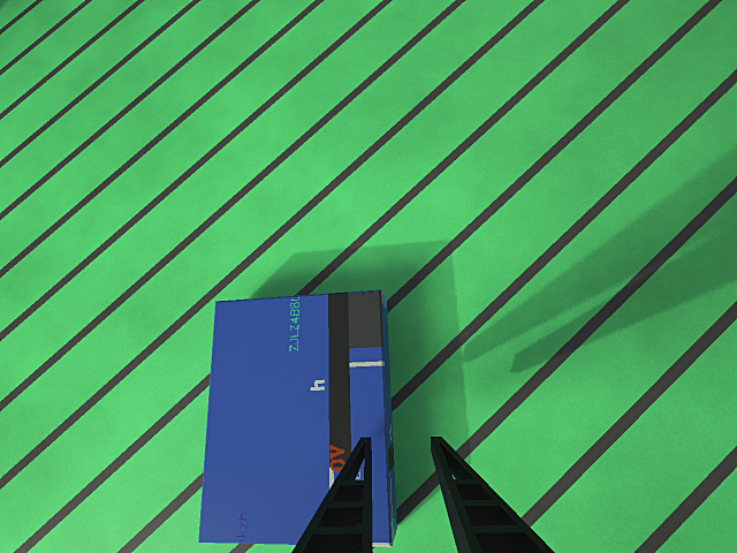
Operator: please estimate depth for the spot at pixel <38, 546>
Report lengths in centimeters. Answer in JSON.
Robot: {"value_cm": 17.3}
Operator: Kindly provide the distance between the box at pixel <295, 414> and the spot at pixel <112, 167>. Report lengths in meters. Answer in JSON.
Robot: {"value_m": 0.173}
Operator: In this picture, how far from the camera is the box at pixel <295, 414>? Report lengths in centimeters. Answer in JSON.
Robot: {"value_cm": 15.0}
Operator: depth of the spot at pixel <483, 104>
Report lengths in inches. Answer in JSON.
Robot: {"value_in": 7.6}
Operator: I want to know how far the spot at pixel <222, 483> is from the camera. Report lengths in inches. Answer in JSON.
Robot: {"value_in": 5.8}
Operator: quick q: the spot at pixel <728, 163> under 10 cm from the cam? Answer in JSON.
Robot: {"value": false}
